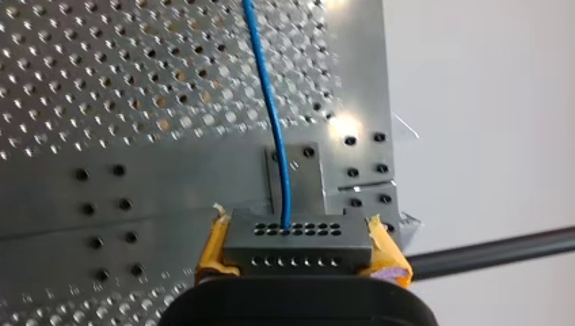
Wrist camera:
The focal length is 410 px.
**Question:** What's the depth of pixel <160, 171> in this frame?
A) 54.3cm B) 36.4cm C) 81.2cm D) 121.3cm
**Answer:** B) 36.4cm

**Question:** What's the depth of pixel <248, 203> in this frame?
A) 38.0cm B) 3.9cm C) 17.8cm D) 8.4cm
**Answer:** A) 38.0cm

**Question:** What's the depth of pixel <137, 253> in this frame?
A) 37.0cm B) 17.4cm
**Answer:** A) 37.0cm

